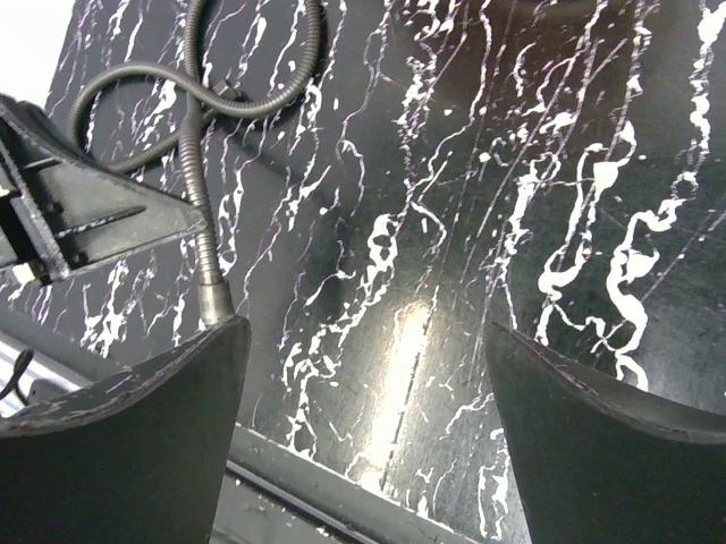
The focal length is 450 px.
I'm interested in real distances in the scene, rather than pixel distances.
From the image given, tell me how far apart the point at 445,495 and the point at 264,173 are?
303 millimetres

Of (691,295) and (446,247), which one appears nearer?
(691,295)

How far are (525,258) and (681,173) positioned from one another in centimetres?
10.3

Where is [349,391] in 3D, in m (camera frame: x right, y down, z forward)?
(-0.013, 0.088, 0.341)

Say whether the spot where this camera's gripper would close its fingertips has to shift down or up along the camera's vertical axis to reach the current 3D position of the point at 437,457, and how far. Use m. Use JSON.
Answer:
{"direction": "down", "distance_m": 0.105}

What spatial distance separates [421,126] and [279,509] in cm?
32.4

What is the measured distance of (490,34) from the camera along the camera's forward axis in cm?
33.1

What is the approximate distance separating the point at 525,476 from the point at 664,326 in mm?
202

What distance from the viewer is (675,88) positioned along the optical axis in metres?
0.274

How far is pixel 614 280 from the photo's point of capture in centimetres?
27.4

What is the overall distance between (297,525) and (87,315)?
1.083ft

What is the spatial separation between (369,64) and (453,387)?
0.271 m

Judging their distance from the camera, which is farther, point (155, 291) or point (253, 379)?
point (155, 291)

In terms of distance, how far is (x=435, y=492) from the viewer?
0.994ft

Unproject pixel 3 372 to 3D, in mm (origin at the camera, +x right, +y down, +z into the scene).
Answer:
(-449, 118, 543)

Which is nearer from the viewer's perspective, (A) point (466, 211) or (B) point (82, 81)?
(A) point (466, 211)

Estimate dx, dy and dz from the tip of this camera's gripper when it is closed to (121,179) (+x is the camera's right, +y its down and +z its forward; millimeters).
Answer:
(-137, -74, 100)

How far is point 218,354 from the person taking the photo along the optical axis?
0.405 ft

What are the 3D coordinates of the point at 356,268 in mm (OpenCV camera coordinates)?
(-8, -7, 353)

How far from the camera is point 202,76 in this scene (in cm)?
46.2

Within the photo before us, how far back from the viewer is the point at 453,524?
0.295 meters

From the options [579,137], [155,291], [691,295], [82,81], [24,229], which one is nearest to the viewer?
[24,229]

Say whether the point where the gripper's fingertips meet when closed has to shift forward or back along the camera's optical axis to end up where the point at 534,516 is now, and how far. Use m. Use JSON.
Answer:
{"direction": "back", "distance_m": 0.044}

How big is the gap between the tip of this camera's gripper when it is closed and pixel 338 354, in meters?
0.205

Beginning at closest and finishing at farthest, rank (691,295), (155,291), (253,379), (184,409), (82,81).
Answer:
(184,409), (691,295), (253,379), (155,291), (82,81)

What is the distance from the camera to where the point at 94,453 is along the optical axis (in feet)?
0.226

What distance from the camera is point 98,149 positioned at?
20.56 inches
